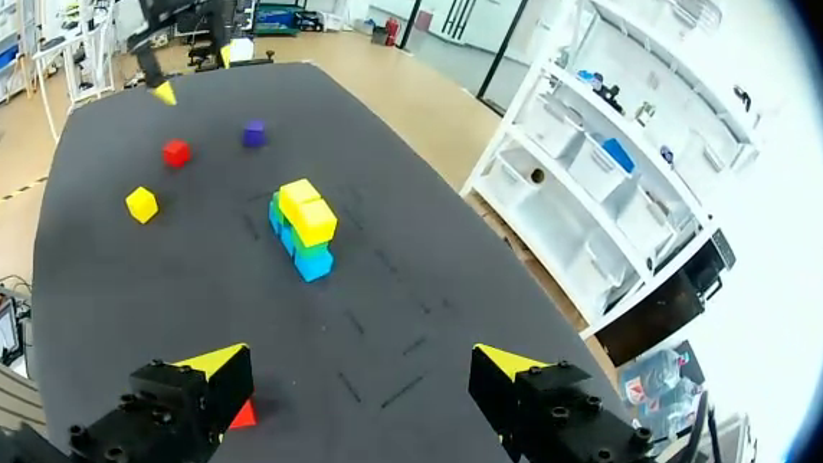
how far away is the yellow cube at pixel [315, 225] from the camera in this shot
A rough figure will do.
28 centimetres.
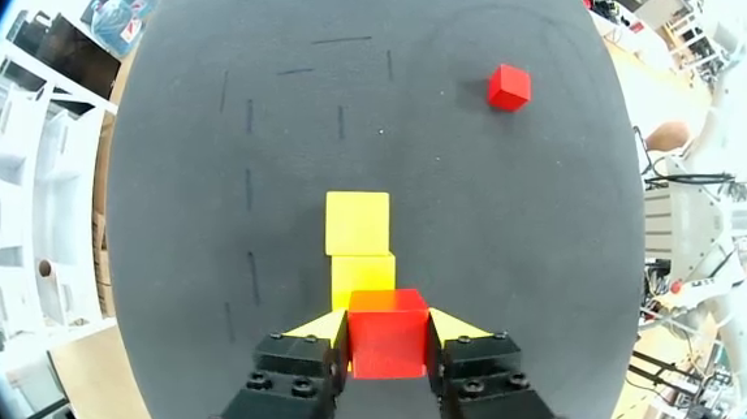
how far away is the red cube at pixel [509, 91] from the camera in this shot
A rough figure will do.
20 centimetres.
